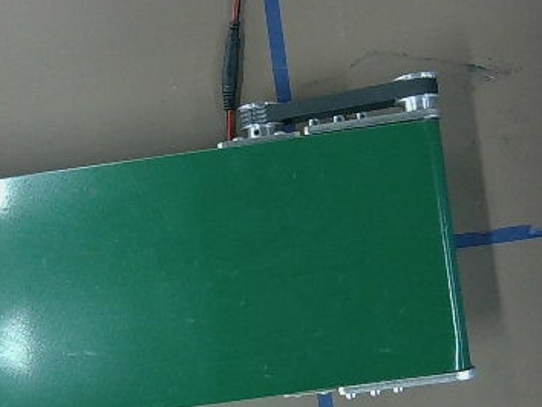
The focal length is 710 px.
The surface at (195,35) lies at roughly 19.6 in from the camera.
The difference in camera distance, the surface at (478,150) minus the surface at (328,236), is 2.5 in.
The surface at (161,247) has a depth from the camera of 16.7 in.
From where the picture was taken, the surface at (417,335) is about 16.2 in away.
